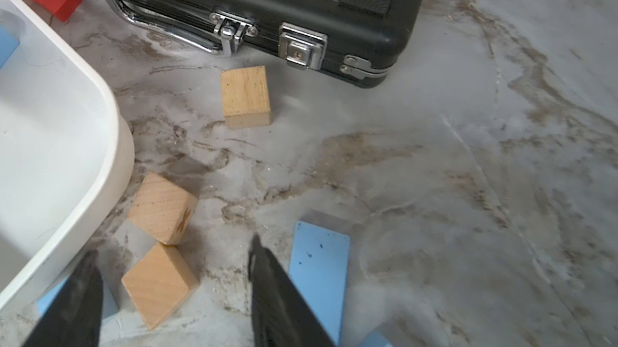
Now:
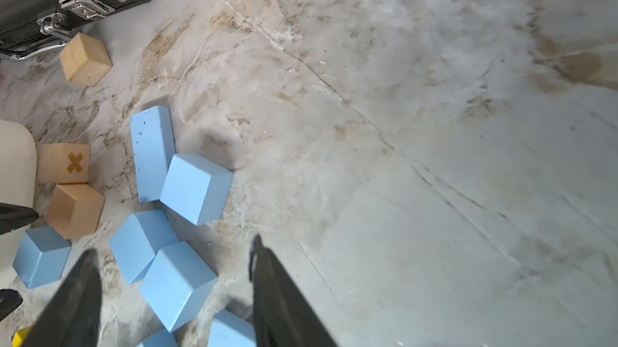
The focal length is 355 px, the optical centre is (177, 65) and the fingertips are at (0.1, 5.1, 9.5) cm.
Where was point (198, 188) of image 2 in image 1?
out of view
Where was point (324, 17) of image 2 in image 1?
out of view
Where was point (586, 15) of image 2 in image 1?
out of view
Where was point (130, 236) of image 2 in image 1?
out of view
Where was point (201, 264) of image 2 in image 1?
out of view
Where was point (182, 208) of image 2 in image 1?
out of view
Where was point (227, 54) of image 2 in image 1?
[460, 231]
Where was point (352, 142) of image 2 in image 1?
out of view
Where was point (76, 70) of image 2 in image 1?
[243, 112]
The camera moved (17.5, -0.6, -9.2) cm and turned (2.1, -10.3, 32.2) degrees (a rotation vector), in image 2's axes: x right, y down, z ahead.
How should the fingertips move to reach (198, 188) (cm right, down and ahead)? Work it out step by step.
Match in image 1: out of view, so can't triangulate
Estimated depth ≈ 21.2 cm
Right of the camera ≈ 1.3 cm
Down from the camera ≈ 6.9 cm
From the fingertips = (right, down, depth) - fingertips = (1.3, 6.9, 21.2) - (0.1, 5.1, 9.5) = (1.2, 1.8, 11.7) cm
Would closing now pinch that exact spot? no
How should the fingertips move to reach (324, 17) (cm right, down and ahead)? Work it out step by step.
Match in image 1: out of view, so can't triangulate
Estimated depth ≈ 21.8 cm
Right of the camera ≈ 9.0 cm
Down from the camera ≈ -2.8 cm
From the fingertips = (right, down, depth) - fingertips = (9.0, -2.8, 21.8) - (0.1, 5.1, 9.5) = (8.9, -7.9, 12.3) cm
Would closing now pinch that exact spot? no
